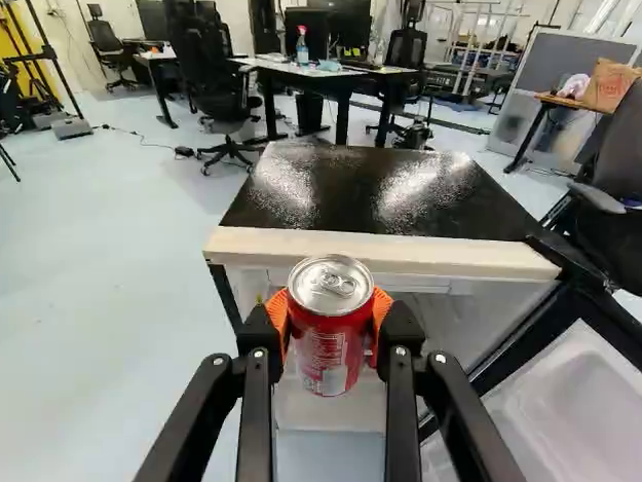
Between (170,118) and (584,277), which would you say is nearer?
(584,277)

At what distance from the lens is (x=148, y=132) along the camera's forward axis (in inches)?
122.91

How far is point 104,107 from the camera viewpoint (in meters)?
4.053

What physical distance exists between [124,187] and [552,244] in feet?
8.486

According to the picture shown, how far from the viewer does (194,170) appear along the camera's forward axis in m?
2.305

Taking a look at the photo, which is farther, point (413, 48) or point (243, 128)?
point (243, 128)

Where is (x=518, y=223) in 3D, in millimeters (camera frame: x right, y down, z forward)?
(295, -26, 355)

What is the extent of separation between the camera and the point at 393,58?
224.9 centimetres

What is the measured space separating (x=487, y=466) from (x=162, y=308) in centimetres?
135.5

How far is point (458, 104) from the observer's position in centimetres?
508.3

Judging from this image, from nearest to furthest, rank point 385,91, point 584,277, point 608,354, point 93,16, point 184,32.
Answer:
point 608,354
point 584,277
point 184,32
point 385,91
point 93,16

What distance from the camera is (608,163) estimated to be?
930mm

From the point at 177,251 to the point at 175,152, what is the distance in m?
1.640

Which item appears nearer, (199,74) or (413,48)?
(199,74)

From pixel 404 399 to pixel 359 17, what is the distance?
8.435ft

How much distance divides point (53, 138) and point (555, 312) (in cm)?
447.7

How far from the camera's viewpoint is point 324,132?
330.1 centimetres

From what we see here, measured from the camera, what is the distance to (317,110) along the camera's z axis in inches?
127.11

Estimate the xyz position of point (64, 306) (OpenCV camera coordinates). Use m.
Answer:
(-1.193, 0.306, 1.144)

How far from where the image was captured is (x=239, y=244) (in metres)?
0.296

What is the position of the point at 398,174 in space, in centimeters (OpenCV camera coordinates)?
(14.9, -12.8, 47.3)

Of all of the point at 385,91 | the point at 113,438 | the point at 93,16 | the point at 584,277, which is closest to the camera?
the point at 584,277

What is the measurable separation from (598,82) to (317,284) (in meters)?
3.054
